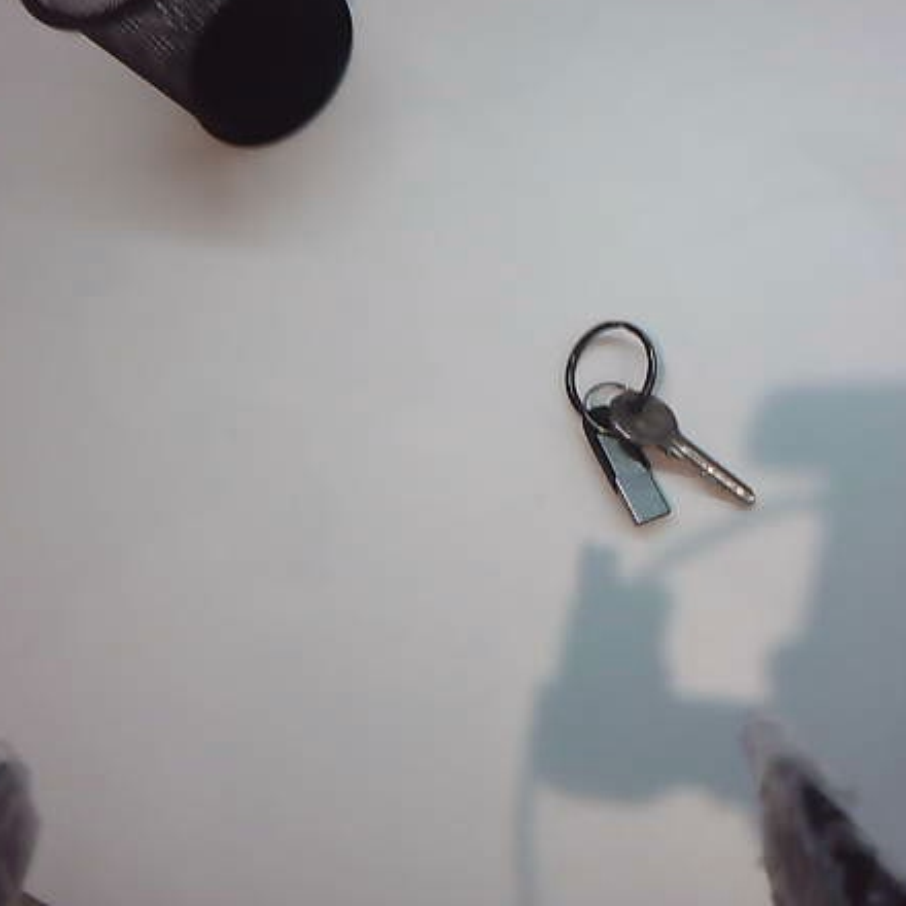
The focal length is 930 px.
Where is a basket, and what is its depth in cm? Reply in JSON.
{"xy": [190, 11], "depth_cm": 33.4}
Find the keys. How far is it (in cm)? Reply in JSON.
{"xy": [633, 423], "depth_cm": 30.8}
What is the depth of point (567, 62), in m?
0.356
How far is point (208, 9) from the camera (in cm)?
33.8
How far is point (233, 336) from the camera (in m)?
0.387
